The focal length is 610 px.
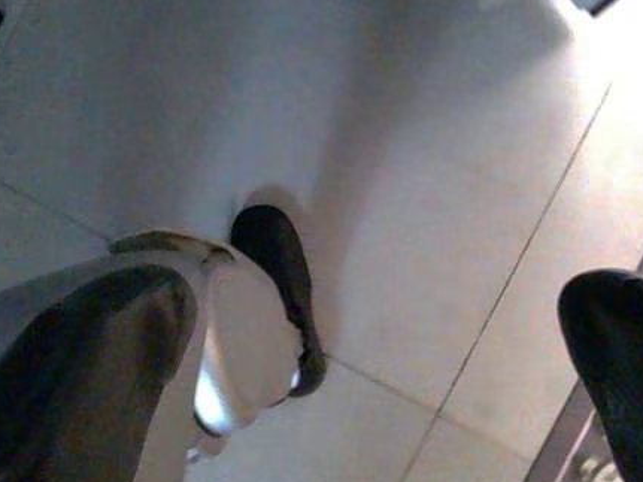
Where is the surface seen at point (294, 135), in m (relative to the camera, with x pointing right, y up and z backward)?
(-0.027, 0.109, -0.619)

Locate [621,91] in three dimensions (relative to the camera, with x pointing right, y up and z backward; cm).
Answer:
(30.2, 15.0, -60.1)

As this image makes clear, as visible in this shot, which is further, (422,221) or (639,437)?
(422,221)

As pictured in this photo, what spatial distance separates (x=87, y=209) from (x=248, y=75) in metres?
0.219

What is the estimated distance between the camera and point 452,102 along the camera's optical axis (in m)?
0.610

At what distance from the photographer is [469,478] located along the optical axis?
0.641 m

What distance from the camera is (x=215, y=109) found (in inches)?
24.29

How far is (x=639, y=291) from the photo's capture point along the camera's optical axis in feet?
0.280

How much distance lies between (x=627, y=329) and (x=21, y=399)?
0.077m

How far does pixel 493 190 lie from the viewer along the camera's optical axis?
2.026ft

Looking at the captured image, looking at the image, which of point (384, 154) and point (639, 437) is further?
point (384, 154)

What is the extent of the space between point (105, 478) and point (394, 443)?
60.8 cm

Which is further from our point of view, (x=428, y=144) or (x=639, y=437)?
(x=428, y=144)

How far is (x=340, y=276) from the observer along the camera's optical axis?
63.4cm

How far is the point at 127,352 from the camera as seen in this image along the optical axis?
8.1 centimetres

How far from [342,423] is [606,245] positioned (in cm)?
33.0

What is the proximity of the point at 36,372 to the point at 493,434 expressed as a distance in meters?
0.637

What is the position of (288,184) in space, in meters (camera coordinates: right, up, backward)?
(-0.034, 0.059, -0.625)

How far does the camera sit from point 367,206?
0.625m

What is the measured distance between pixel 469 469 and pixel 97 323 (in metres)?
0.638

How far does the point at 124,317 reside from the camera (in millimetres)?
80
